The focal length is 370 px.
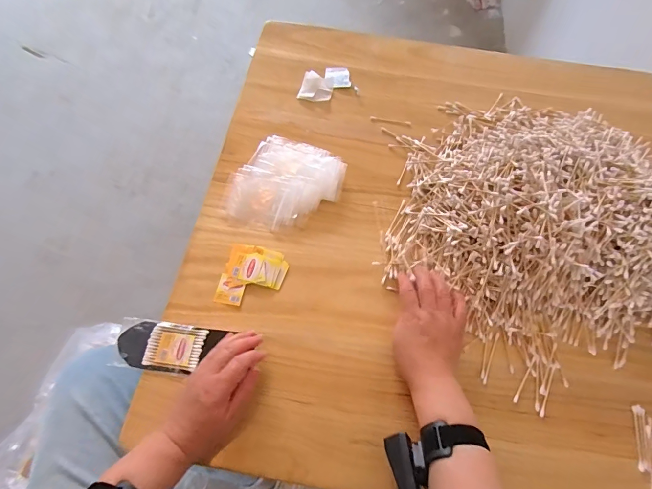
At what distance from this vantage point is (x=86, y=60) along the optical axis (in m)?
1.452

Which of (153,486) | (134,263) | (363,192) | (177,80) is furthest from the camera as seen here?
(177,80)

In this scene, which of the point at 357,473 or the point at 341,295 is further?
the point at 341,295

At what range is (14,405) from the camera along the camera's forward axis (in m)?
0.827

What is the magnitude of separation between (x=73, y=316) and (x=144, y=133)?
64.3 centimetres

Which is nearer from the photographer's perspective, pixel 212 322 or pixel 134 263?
pixel 212 322

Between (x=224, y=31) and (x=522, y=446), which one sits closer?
(x=522, y=446)

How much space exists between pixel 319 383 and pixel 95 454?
1.026ft

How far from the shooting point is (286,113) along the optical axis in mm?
656

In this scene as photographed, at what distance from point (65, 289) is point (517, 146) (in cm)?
97.7

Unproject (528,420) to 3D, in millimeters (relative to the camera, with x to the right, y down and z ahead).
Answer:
(253, 221, 461)

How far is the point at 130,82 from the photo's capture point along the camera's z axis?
149.1cm

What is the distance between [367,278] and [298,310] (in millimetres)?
109

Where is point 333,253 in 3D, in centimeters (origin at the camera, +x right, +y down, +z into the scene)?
(1.1, 1.4, 55.0)

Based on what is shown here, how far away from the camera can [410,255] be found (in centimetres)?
54.0

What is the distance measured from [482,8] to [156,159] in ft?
4.602

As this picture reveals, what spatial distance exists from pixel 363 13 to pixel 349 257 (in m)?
1.396

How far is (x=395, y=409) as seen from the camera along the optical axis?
0.455 meters

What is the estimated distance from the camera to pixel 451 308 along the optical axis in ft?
1.590

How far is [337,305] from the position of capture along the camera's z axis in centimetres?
52.0

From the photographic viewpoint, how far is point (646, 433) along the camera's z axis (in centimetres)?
45.5

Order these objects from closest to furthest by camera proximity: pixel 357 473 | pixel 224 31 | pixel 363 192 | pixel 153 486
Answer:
1. pixel 153 486
2. pixel 357 473
3. pixel 363 192
4. pixel 224 31

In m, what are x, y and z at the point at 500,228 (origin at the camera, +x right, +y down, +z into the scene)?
(0.235, -0.021, 0.497)
